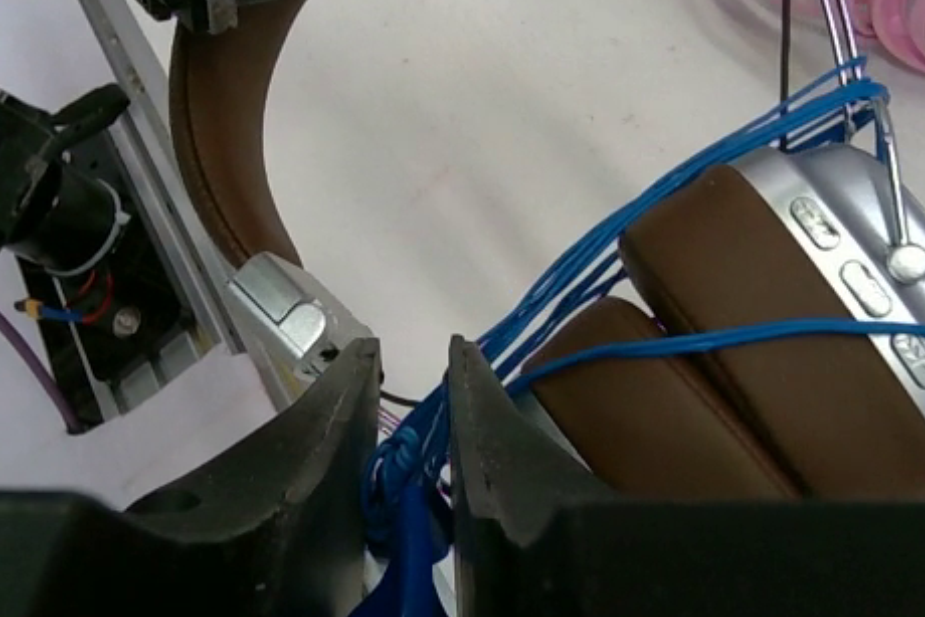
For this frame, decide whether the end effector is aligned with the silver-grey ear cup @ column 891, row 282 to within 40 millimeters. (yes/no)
no
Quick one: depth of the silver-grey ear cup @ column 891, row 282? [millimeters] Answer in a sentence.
The silver-grey ear cup @ column 891, row 282 lies at roughly 133 millimeters from the camera.
